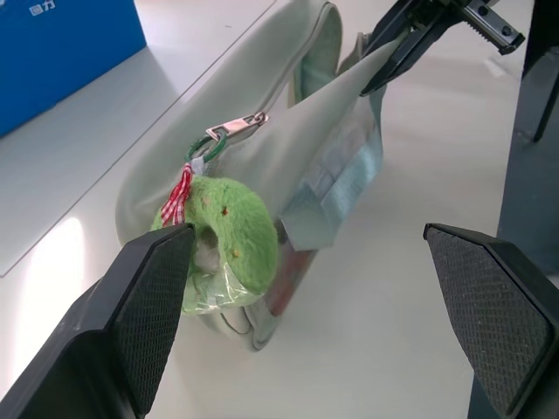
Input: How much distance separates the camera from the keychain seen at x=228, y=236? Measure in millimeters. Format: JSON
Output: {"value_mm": 111}
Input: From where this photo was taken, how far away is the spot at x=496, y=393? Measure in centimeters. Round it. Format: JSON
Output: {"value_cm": 7}
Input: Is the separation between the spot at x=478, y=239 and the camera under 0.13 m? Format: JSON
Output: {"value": true}
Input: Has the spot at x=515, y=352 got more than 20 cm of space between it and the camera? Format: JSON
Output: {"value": false}
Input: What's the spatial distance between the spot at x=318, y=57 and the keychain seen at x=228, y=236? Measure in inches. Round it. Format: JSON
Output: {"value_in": 7}
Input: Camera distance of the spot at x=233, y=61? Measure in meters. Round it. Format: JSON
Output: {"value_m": 0.20}
